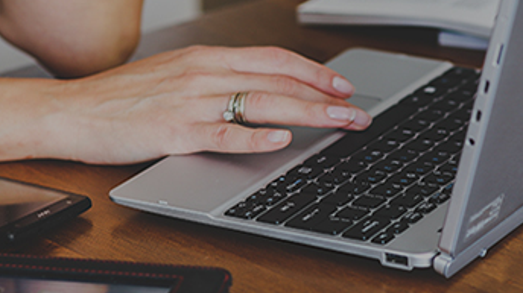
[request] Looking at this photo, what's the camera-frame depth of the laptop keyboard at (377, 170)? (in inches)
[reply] 22.3
